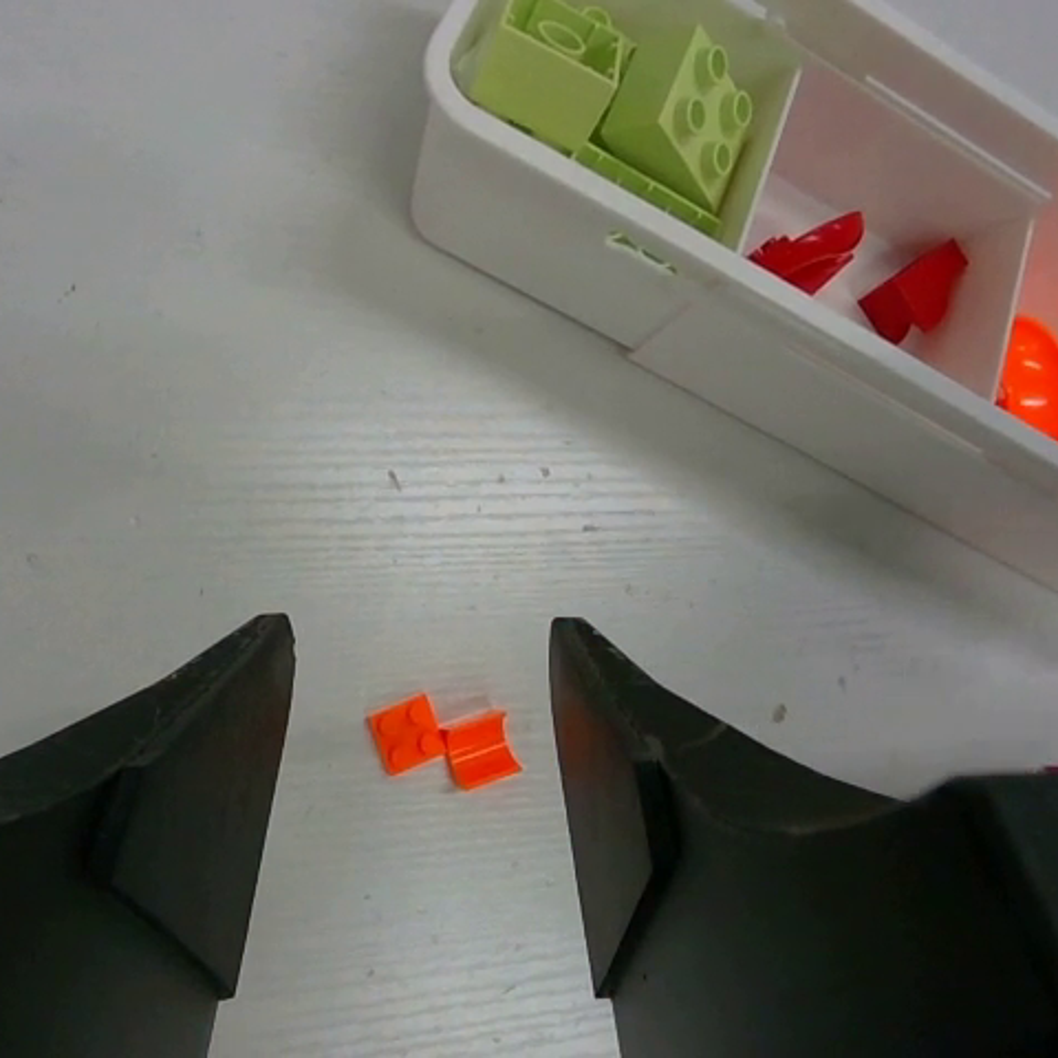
1. To make space for a caption beside the small orange lego at (404,728), away from the green block at (677,115), should the image be padded on the right or left edge?
(1) right (2) left
2
2. If I put my fingers on the left side of the small orange lego at (404,728), from the camera's view, are they between the small orange lego at (404,728) and the green block at (677,115)?
(1) yes (2) no
2
